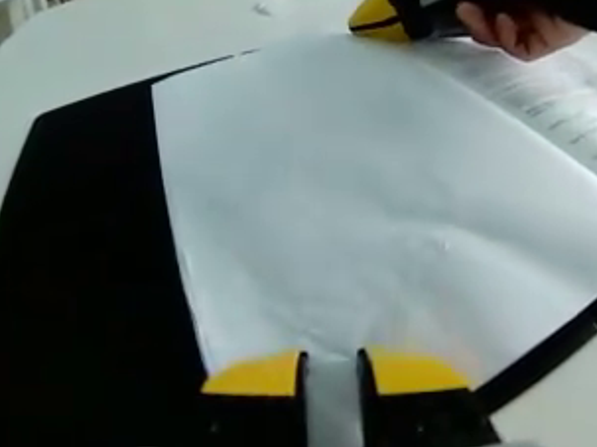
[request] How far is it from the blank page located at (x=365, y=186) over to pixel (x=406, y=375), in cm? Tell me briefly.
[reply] Roughly 10.5 centimeters in a straight line.
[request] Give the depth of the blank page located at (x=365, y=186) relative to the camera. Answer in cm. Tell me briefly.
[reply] 18.5 centimeters or so.
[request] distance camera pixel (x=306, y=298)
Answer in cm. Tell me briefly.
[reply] That's 14.6 centimeters.
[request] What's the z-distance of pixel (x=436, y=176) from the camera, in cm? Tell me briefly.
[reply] It's 18.0 centimeters away.
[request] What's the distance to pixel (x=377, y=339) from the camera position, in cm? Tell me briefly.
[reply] Estimated at 13.0 centimeters.
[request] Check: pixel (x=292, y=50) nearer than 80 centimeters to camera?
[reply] Yes
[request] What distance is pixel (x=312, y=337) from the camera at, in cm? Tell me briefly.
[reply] Roughly 13.4 centimeters from the viewpoint.
